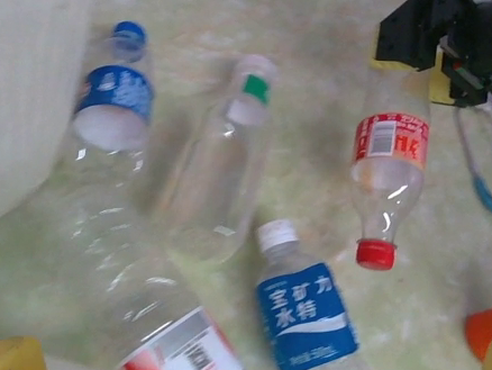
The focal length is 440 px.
**If this photo were rotated a quarter turn clockwise, would the red-labelled bottle at pixel (167, 359) end up above or below the blue-labelled bottle at pixel (304, 314)?**
Above.

**Which side of the red-capped bottle at pixel (388, 163), left or right from the camera's view, can a gripper come in from sideways with no risk of bumping the red-labelled bottle at pixel (167, 359)?**
Right.

**Would the red-capped bottle at pixel (388, 163) have to move rightward in the image to sit directly above or below the blue-labelled bottle at pixel (304, 314)?**
No.

